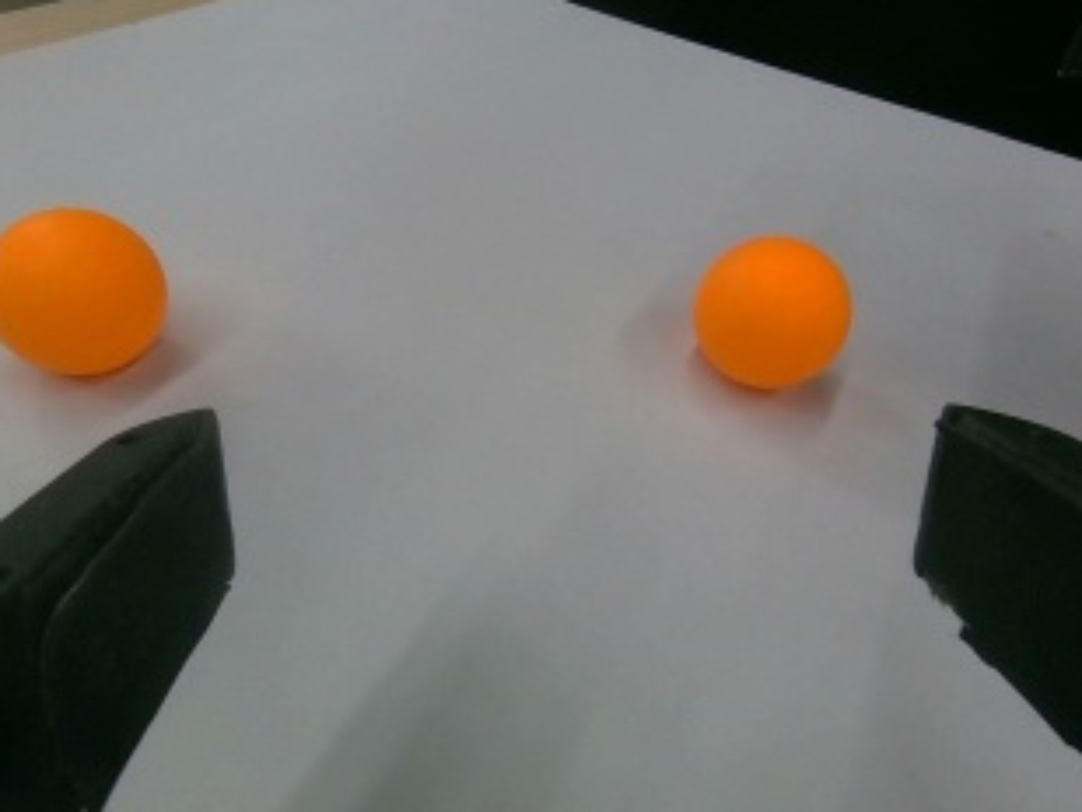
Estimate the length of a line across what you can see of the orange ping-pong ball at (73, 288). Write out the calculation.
Physical size ≈ 3.8 cm
Edge pixels: (73, 208), (73, 372)
Size in the image = 372 - 208 = 164 px
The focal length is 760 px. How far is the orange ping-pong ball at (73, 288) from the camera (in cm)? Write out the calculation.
Distance from the camera = focal length · physical size / size in the image = 760 · 3.8 / 164 = 17.6 cm
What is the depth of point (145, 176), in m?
0.259
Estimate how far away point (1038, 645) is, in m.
0.068
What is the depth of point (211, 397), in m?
0.190
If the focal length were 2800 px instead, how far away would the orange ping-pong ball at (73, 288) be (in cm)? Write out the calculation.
Distance from the camera = focal length · physical size / size in the image = 2800 · 3.8 / 164 = 64.9 cm
